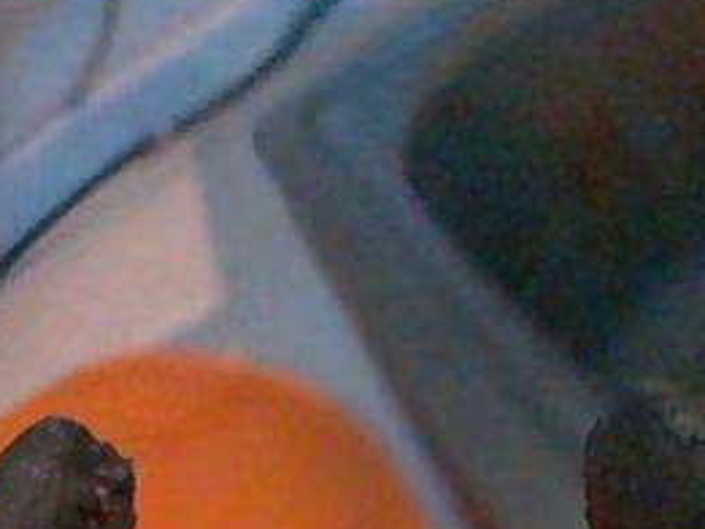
The point at [622, 468] is at a depth of 9.5 centimeters.
Of the two, the point at [179, 336] and the point at [311, 406], the one nearest the camera is the point at [311, 406].
Of the point at [387, 390] and the point at [357, 470], the more remote from the camera is the point at [387, 390].
The distance between the lens and the point at [271, 47] is 50.2 centimeters.
The distance from the camera to the point at [333, 336] comes out to 29.2 centimeters.
